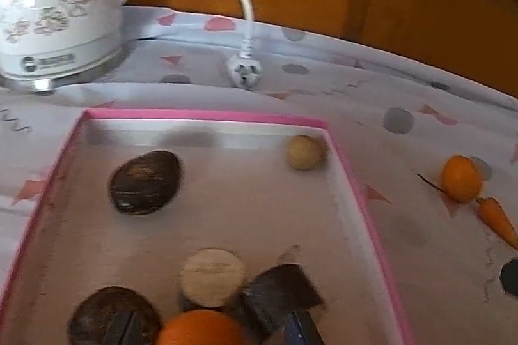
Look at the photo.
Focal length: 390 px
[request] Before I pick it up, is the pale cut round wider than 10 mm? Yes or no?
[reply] Yes
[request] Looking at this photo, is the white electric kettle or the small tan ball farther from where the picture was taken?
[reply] The white electric kettle
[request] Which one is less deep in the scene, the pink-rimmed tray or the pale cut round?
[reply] The pale cut round
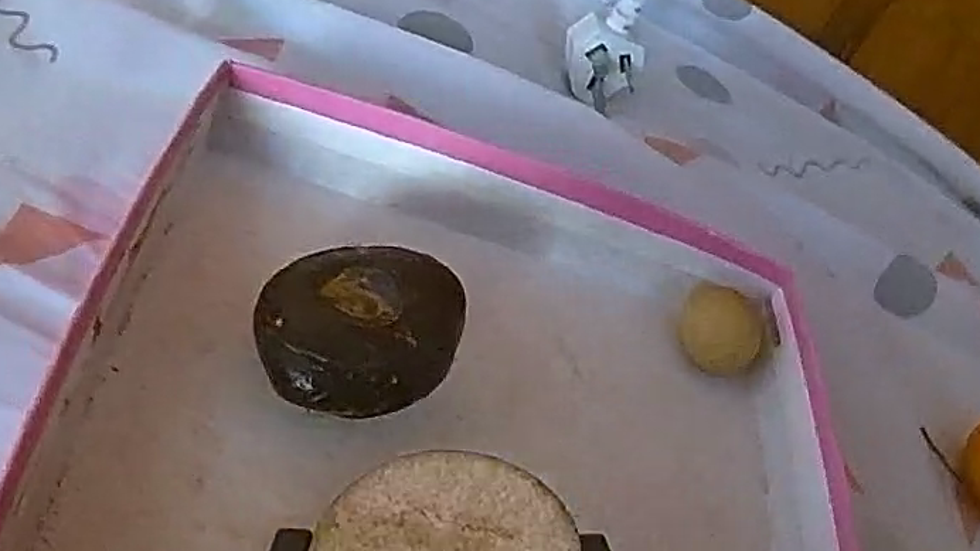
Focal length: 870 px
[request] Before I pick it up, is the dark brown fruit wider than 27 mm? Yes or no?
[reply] Yes
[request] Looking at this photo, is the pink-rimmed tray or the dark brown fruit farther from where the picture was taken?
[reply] The pink-rimmed tray
